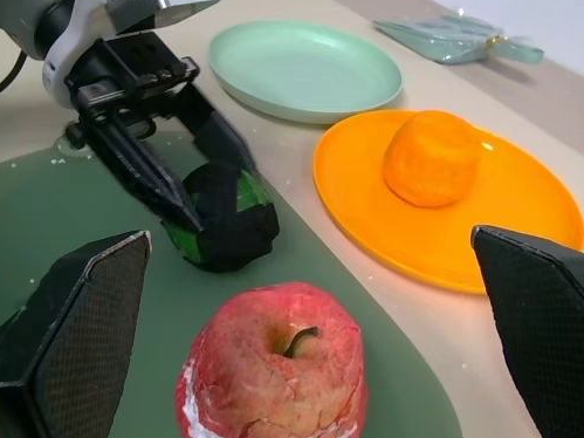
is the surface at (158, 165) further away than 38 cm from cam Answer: no
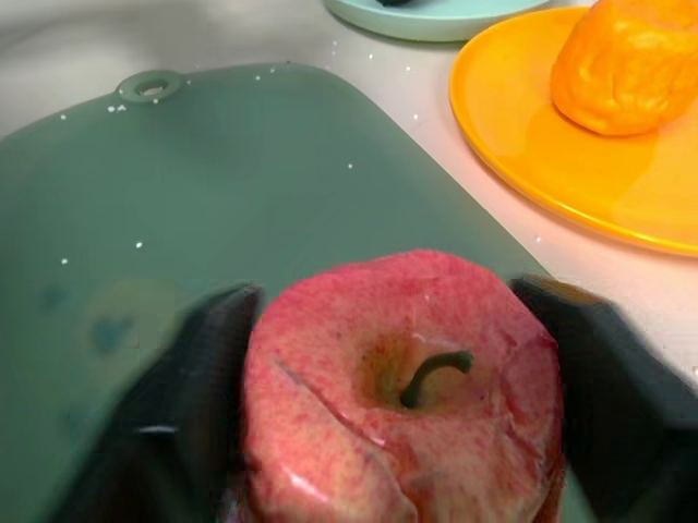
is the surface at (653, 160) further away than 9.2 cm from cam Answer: yes
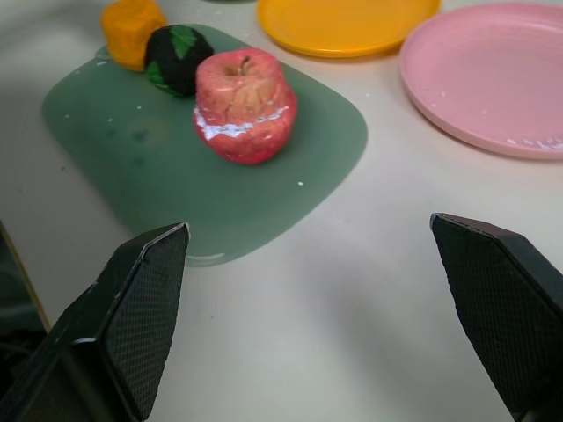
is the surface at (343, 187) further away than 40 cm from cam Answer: no
